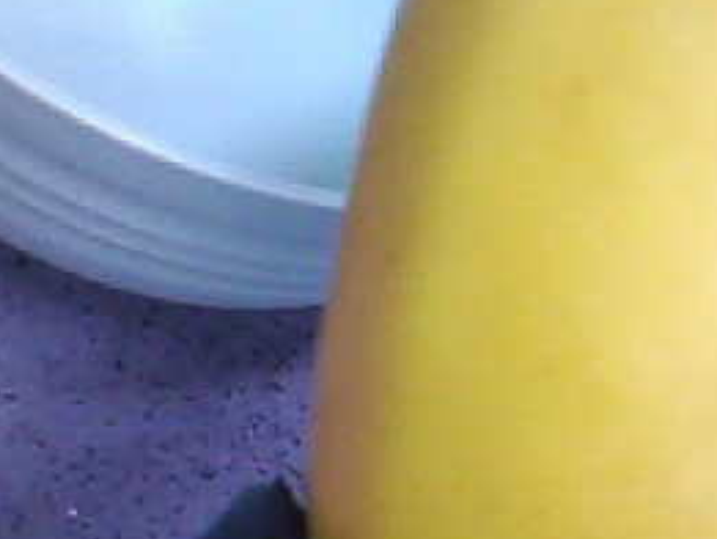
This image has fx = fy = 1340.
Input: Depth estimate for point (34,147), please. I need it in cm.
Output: Roughly 23.0cm.
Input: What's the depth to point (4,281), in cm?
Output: Depth: 30.9cm.
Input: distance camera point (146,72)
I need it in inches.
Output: Roughly 13.7in.
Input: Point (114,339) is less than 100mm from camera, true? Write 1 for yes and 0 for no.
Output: 0
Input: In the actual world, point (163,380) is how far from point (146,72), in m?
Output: Approximately 0.083m.
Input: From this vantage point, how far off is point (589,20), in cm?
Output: Somewhere near 8.6cm.
